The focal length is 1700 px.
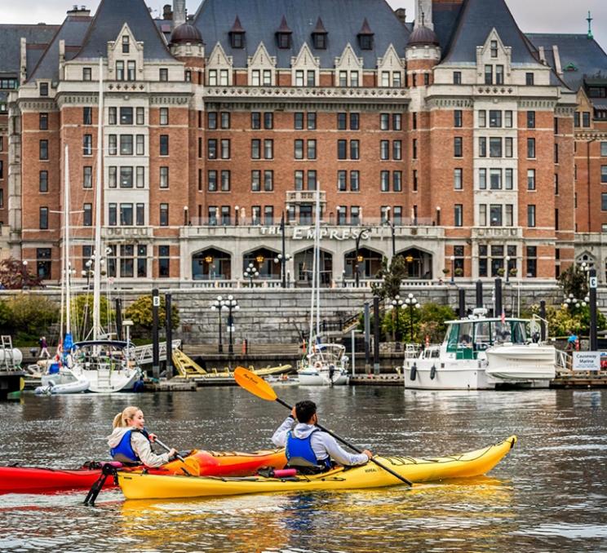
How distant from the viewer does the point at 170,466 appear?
3669 centimetres

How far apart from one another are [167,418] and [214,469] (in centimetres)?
2492

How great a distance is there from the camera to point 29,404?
7412cm

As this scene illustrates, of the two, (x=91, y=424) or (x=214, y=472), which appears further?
(x=91, y=424)

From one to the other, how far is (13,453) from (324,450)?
14943mm

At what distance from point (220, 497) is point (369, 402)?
37417 mm

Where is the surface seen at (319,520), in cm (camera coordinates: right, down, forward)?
(32, 492, 3422)

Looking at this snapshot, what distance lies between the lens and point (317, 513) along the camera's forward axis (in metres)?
35.0

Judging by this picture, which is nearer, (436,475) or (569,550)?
(569,550)

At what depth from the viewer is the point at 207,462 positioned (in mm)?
38531

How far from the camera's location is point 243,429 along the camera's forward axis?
189 feet

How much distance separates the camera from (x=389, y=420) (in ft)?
201

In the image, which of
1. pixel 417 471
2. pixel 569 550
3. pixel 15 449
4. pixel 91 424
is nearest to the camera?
pixel 569 550

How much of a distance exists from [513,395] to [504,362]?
4144 mm

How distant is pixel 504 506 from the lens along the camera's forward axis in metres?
36.2

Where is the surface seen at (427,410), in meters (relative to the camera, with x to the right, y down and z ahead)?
(4.86, 5.28, 66.75)

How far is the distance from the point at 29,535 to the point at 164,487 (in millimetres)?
3553

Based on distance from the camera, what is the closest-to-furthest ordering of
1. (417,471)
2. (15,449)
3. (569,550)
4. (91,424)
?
(569,550) → (417,471) → (15,449) → (91,424)

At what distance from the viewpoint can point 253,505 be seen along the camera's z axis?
35.8 meters

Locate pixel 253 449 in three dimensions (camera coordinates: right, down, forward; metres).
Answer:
(-1.45, 5.02, 49.16)

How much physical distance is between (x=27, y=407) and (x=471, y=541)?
4290cm

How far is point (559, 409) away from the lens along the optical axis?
65000 mm

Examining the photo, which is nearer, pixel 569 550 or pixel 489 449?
pixel 569 550
